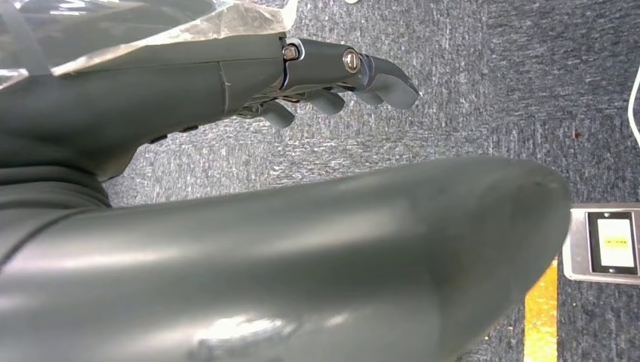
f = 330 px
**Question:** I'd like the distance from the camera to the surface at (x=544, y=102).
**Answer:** about 55.0 centimetres

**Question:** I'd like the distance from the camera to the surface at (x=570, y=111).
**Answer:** about 53.1 centimetres

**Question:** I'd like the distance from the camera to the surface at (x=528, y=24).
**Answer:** about 57.4 centimetres

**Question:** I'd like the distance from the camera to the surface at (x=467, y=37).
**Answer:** about 62.4 centimetres

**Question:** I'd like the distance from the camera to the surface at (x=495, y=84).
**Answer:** about 59.0 centimetres

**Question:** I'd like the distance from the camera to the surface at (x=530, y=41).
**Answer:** about 57.0 centimetres

